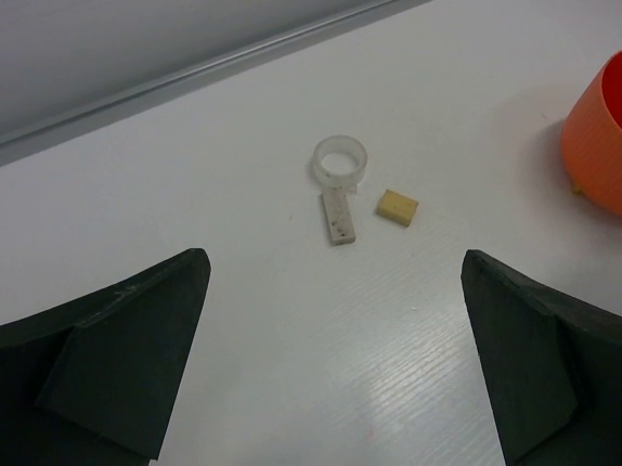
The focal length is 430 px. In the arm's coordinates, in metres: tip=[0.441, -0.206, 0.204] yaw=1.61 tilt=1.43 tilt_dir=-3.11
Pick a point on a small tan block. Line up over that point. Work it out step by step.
Small tan block: at (398, 208)
Where the gripper would land: (330, 370)
Error right in the picture ≈ 0.057 m
Error up in the picture ≈ 0.136 m
Picture right, in the arm's axes = (cos(yaw), sin(yaw)) = (cos(1.61), sin(1.61)) = (-0.039, 0.999)
Picture up, in the arm's axes = (-sin(yaw), cos(yaw)) = (-0.999, -0.039)
Move = error right × picture right + error up × picture up = 0.057 × (-0.039, 0.999) + 0.136 × (-0.999, -0.039) = (-0.138, 0.052) m
New position = tip + move = (0.441, -0.206) + (-0.138, 0.052) = (0.303, -0.154) m
Distance to move = √((-0.138)² + 0.052²) = 0.147 m
Lined up already (within 0.02 m)? 0.147 ≥ 0.02, so no
